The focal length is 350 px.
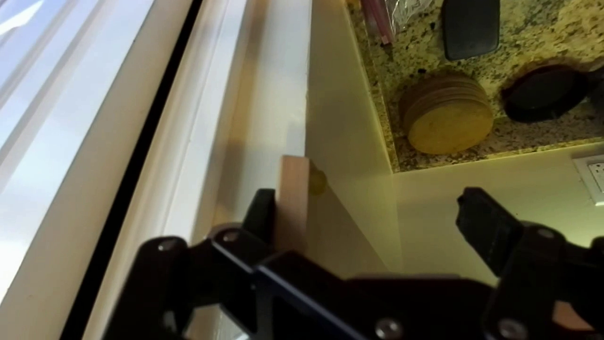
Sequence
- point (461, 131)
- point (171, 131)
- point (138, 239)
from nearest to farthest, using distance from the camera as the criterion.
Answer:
point (138, 239) < point (171, 131) < point (461, 131)

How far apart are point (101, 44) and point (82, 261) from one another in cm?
20.3

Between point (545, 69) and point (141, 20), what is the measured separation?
0.770 meters

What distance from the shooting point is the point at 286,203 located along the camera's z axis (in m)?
0.140

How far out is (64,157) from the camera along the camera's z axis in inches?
8.69

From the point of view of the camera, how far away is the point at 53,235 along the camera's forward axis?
0.194 m

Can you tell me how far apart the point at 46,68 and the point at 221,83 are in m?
0.221

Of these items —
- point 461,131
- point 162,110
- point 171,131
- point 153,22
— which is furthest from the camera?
point 461,131

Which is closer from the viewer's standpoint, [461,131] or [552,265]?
[552,265]

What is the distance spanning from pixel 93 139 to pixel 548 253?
0.250m

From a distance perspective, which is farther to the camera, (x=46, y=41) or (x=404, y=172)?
(x=404, y=172)

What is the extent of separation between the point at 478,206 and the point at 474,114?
0.660 metres

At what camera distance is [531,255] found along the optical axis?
99mm

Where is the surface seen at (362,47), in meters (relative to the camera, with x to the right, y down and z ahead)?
(0.097, -0.207, 0.582)

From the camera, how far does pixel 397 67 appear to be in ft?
2.415

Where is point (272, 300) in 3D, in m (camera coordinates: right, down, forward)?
(-0.009, 0.036, 0.097)

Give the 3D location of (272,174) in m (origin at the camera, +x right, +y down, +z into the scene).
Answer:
(-0.019, 0.002, 0.206)

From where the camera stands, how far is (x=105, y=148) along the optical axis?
234 mm

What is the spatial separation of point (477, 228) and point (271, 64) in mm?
186

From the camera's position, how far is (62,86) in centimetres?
29.3

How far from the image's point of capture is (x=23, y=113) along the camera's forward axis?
30.1 cm

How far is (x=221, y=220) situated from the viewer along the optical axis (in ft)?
0.660

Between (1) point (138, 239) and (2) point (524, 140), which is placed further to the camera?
(2) point (524, 140)
